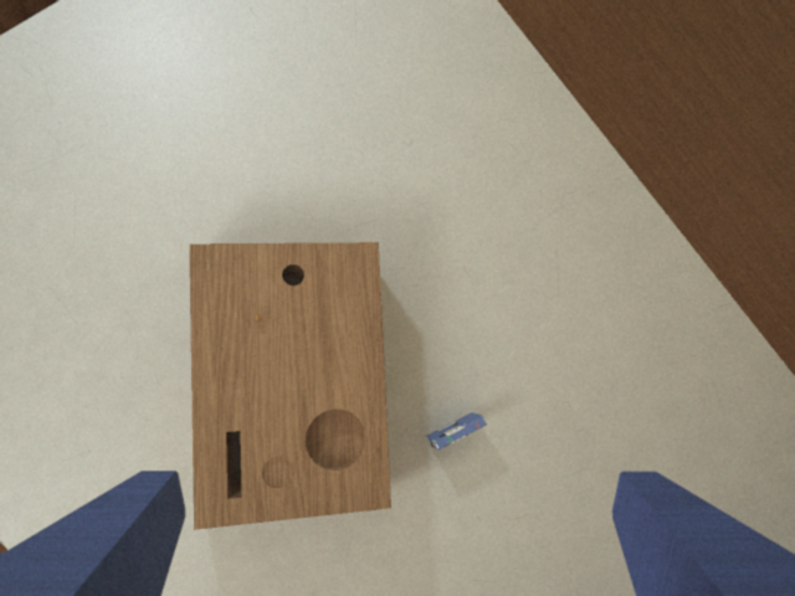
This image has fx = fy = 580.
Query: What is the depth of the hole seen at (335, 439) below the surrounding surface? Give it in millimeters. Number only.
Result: 13
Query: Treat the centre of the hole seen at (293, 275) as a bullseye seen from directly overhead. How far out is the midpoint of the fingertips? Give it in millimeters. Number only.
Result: 94
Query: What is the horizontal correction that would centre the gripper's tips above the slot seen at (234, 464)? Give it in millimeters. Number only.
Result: 75
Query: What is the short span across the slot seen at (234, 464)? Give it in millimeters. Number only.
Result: 11
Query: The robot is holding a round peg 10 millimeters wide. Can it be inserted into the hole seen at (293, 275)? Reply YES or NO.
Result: YES
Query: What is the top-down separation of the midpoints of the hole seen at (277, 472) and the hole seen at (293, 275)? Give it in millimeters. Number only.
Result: 155
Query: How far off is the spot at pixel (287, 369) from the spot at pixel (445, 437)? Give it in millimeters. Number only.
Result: 156
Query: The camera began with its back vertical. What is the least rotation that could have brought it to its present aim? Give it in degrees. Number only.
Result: 76
